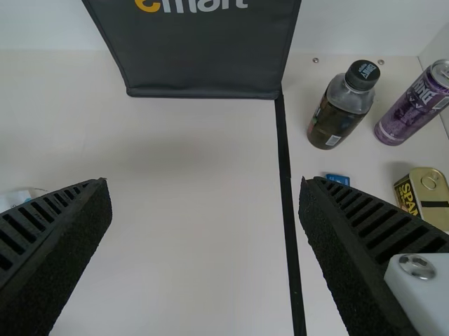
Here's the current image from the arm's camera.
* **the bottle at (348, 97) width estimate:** 2.6 inches
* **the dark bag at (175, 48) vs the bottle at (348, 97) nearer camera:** the bottle
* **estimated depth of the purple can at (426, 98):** 15.5 inches
